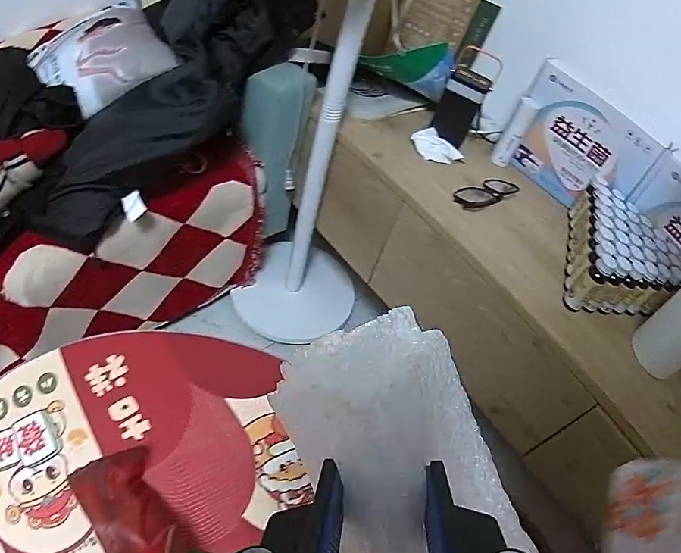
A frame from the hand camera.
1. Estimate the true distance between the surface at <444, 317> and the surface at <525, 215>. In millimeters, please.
236 millimeters
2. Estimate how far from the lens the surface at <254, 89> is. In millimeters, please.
800 millimeters
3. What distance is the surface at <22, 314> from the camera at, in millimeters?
644 millimeters
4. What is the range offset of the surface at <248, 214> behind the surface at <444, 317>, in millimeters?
125 millimeters
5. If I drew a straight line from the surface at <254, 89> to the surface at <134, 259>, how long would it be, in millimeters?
369 millimeters
